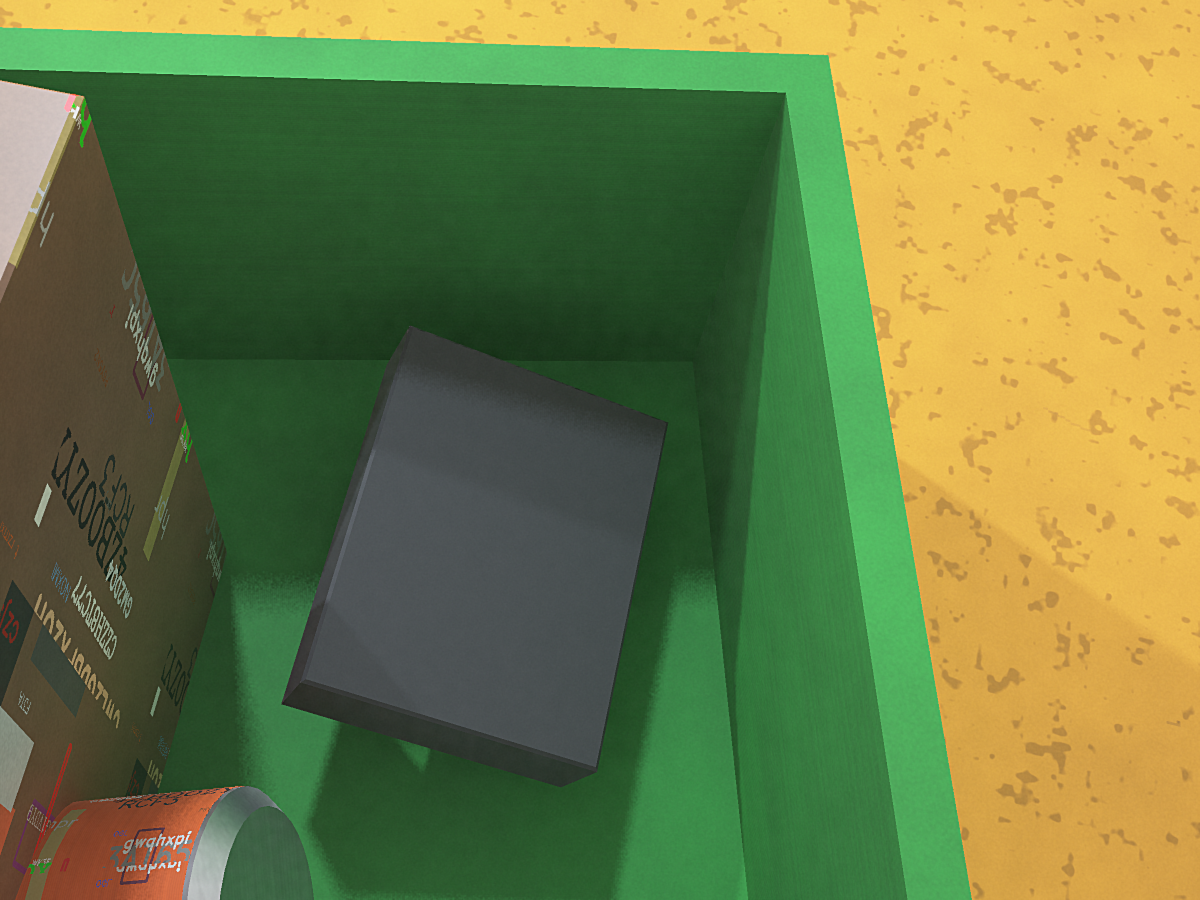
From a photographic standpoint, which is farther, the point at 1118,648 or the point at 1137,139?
the point at 1137,139

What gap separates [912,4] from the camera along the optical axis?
0.49 meters

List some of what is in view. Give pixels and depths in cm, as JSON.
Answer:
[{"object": "box", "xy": [482, 564], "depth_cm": 32.5}]

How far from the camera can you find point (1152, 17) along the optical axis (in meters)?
0.50

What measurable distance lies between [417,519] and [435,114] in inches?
3.54

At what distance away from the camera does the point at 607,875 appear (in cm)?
34.4

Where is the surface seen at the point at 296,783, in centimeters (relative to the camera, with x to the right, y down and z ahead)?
(-7.4, 8.1, 34.5)

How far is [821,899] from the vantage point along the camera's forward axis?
28.3cm

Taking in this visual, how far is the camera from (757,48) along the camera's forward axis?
0.47 meters

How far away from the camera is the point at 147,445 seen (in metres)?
0.28

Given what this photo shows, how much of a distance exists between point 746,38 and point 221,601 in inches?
10.00

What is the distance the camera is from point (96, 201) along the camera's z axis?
22.4 cm

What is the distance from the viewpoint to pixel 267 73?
0.964 ft

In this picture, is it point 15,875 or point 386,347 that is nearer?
point 15,875

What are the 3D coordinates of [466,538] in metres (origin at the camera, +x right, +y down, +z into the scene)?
(-0.031, 0.020, 0.326)

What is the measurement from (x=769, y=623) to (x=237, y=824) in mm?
127

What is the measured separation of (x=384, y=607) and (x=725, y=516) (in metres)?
0.10
